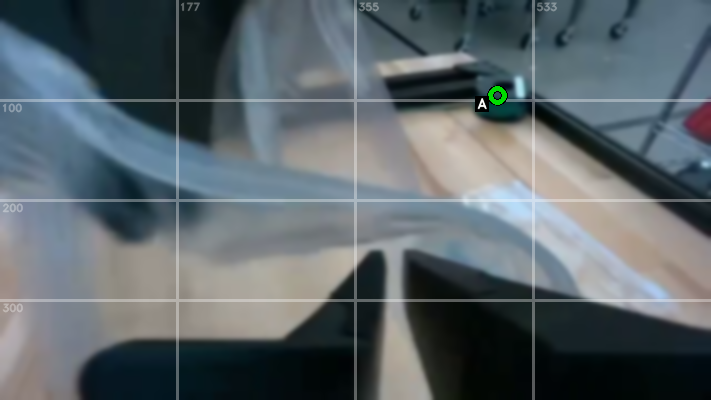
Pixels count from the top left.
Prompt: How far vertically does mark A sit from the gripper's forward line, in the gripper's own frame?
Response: up 0.024 m

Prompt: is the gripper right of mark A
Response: no

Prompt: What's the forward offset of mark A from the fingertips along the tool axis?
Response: approx. 0.365 m

